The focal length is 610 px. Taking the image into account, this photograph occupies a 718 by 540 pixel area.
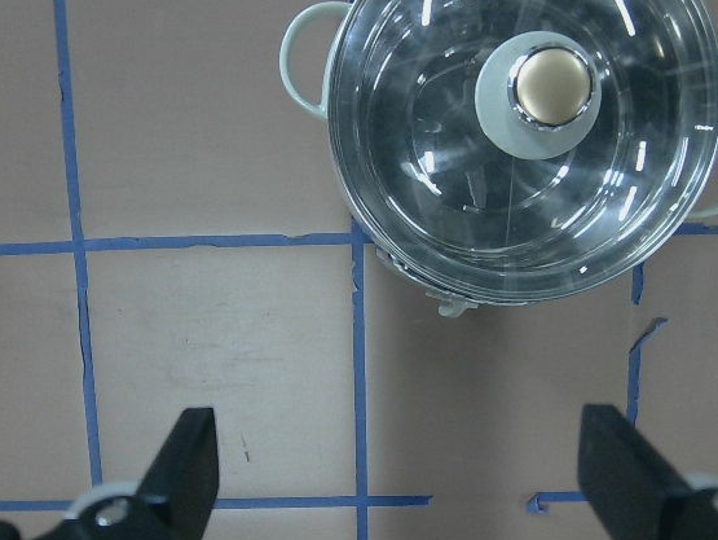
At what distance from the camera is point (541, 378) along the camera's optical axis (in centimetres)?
52.6

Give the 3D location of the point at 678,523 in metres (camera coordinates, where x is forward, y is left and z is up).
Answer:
(0.102, -0.054, -0.043)

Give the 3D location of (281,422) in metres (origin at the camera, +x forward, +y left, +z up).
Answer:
(0.532, 0.068, -0.135)

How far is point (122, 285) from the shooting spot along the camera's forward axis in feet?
1.692

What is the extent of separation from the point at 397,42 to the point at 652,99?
0.558 feet

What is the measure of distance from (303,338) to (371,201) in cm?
18.5

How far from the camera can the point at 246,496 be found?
54.0 centimetres

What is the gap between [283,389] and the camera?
1.732ft

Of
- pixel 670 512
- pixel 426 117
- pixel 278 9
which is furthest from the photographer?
pixel 278 9

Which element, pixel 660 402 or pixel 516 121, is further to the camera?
pixel 660 402

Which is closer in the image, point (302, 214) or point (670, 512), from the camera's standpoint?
point (670, 512)

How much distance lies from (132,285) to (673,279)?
46.0cm

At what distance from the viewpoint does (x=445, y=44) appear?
0.432 meters

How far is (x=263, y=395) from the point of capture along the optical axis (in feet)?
1.734

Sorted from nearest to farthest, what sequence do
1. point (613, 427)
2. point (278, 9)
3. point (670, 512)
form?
1. point (670, 512)
2. point (613, 427)
3. point (278, 9)

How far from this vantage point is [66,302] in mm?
518

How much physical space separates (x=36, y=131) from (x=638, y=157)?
467 mm

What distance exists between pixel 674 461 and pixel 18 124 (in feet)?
2.078

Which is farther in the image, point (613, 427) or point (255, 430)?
point (255, 430)

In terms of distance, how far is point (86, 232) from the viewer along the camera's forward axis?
1.676 feet

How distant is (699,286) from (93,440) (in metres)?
0.543

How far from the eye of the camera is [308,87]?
0.497 metres

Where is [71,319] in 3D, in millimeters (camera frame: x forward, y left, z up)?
(520, 248, -42)
